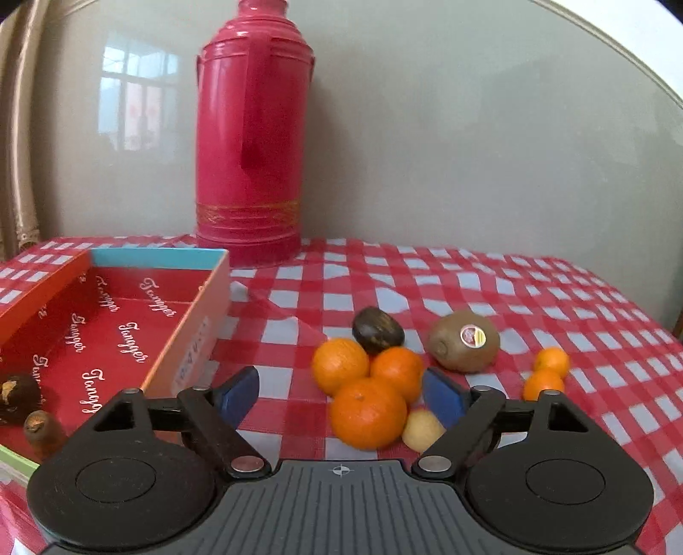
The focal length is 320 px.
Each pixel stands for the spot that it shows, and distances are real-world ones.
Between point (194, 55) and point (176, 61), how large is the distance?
1.34 inches

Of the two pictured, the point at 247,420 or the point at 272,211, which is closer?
the point at 247,420

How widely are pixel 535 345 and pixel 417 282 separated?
0.16m

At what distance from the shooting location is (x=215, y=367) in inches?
8.68

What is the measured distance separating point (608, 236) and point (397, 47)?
588 millimetres

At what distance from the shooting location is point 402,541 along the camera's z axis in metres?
0.04

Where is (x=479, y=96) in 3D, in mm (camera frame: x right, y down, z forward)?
(227, -327, 416)

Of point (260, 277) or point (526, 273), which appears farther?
point (526, 273)

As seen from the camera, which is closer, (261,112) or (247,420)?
(247,420)

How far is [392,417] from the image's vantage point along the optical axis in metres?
0.16

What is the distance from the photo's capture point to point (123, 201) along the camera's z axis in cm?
47.0

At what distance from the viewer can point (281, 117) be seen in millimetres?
318

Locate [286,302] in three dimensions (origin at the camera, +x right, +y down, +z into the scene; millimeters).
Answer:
(-55, 7, 316)

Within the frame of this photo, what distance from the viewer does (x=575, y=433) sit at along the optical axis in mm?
60

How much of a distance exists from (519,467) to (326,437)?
0.455 feet

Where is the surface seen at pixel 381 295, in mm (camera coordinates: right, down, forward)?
(42, 0, 330)

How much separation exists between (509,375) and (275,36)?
41.3cm

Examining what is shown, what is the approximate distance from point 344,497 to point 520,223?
1.944 ft

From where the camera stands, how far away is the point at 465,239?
52.6 centimetres

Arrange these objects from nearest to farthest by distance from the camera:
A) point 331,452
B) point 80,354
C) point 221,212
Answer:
point 331,452 < point 80,354 < point 221,212

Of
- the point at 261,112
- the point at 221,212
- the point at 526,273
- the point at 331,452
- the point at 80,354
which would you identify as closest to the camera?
the point at 331,452

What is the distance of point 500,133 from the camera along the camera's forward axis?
44.3cm

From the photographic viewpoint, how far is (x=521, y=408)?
0.09 m
